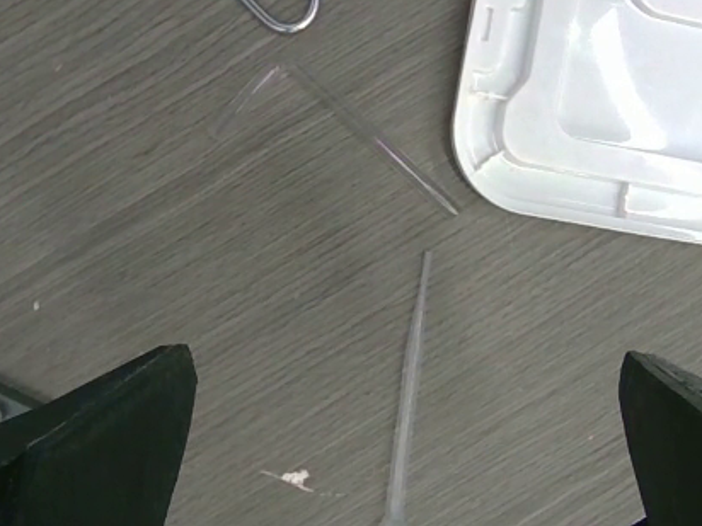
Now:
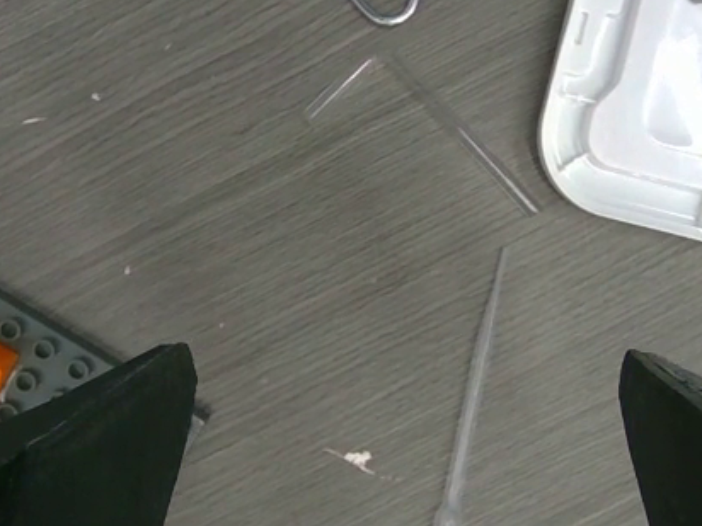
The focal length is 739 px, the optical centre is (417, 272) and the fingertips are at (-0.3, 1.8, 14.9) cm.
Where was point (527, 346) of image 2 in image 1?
[458, 349]
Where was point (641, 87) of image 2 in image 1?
[552, 80]
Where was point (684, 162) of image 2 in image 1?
[600, 153]
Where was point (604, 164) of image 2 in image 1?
[520, 160]
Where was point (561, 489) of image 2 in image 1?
[503, 489]
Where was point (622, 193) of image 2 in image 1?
[541, 188]
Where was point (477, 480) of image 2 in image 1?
[419, 488]
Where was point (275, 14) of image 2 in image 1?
[170, 27]
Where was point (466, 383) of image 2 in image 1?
[399, 392]
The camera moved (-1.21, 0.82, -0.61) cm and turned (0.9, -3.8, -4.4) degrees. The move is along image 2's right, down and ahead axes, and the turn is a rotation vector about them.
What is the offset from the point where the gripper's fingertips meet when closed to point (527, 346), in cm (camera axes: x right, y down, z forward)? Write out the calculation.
Same point in image 1: (458, 349)
Lens distortion: small
Without the rotation = (458, 349) rotated by (-0.9, 3.8, 4.4) degrees = (501, 366)
Shift in x = 501 - 527 = -26 px
Pixels from centre = 501 - 417 = 84 px
Depth = (focal length * move right - pixels from centre * move ahead) / shift = (739 * (-1.21) - 84 * (-0.61)) / (-26) = (-894.19 - (-51.24)) / (-26) = -842.95 / (-26) = 32.4 cm
Right of the camera = (x - centre x) * depth / focal length = (527 - 417) * 32.4 / 739 = 4.8 cm
Down from the camera = (y - centre y) * depth / focal length = (346 - 272) * 32.4 / 739 = 3.2 cm
From the fingertips = (right, down, depth) - fingertips = (4.8, 3.2, 32.4) - (-0.3, 1.8, 14.9) = (5.1, 1.4, 17.5) cm
Between the fingers? no
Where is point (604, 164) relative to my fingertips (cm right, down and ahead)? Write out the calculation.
Same point in image 1: (520, 160)
Lens distortion: small
Without the rotation = (520, 160) rotated by (-0.9, 3.8, 4.4) degrees = (578, 181)
Shift in x = 578 - 604 = -26 px
Pixels from centre = 578 - 417 = 161 px
Depth = (focal length * move right - pixels from centre * move ahead) / shift = (739 * (-1.21) - 161 * (-0.61)) / (-26) = (-894.19 - (-98.21)) / (-26) = -795.98 / (-26) = 30.6 cm
Right of the camera = (x - centre x) * depth / focal length = (604 - 417) * 30.6 / 739 = 7.7 cm
Down from the camera = (y - centre y) * depth / focal length = (164 - 272) * 30.6 / 739 = -4.5 cm
From the fingertips = (right, down, depth) - fingertips = (7.7, -4.5, 30.6) - (-0.3, 1.8, 14.9) = (8.0, -6.3, 15.7) cm
Between the fingers? no
